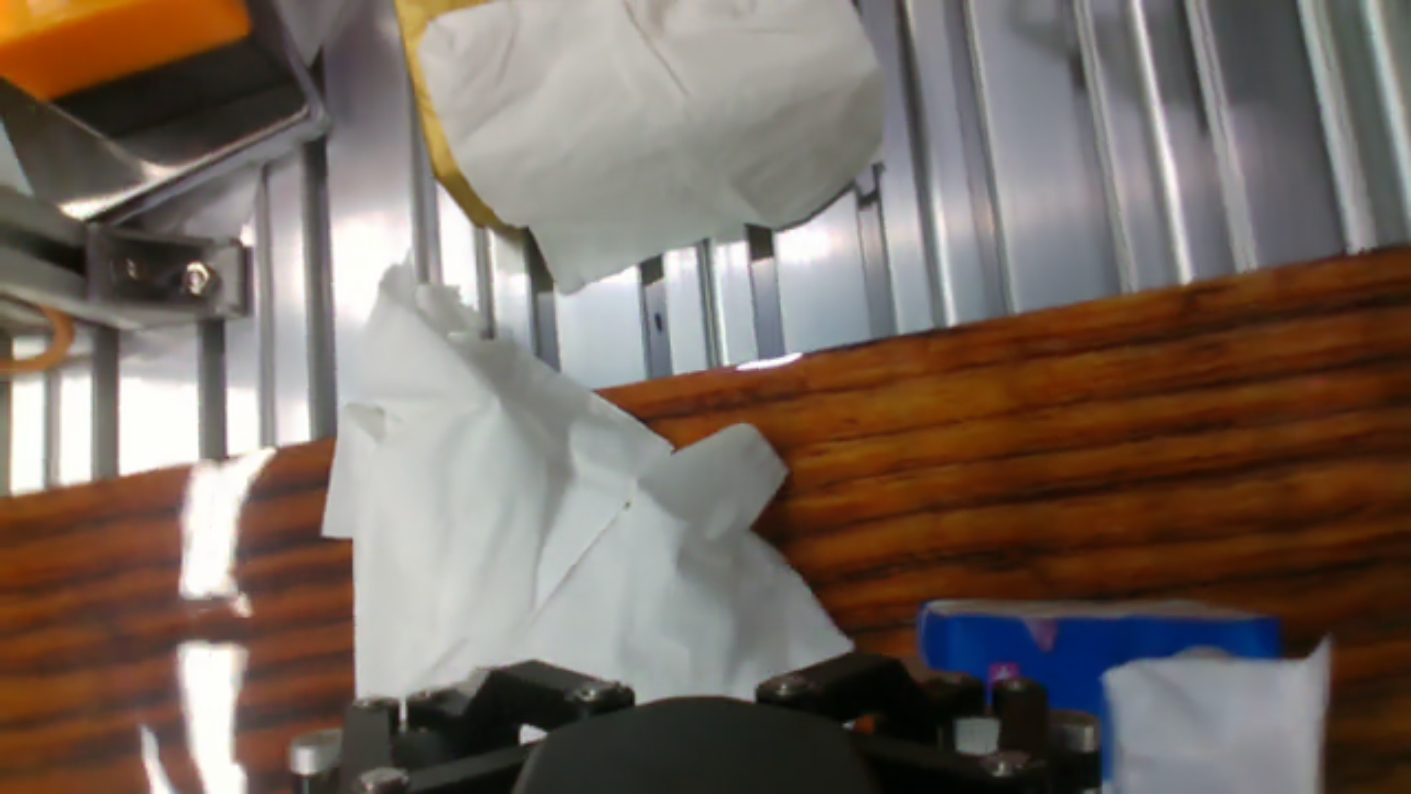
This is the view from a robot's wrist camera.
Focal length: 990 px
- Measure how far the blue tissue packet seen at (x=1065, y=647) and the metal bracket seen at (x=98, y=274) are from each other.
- The metal bracket seen at (x=98, y=274) lies at a distance from the blue tissue packet seen at (x=1065, y=647) of about 32.0 cm.
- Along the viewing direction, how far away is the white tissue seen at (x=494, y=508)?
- The depth of the white tissue seen at (x=494, y=508) is 31.4 cm.
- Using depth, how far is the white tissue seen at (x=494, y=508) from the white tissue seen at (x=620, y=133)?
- Taking depth into account, the white tissue seen at (x=494, y=508) and the white tissue seen at (x=620, y=133) are 12.3 cm apart.
